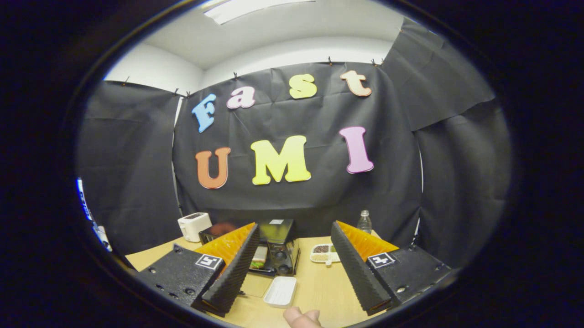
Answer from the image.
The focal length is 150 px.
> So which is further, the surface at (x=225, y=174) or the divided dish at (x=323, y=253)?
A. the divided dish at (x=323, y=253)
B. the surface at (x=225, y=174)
B.
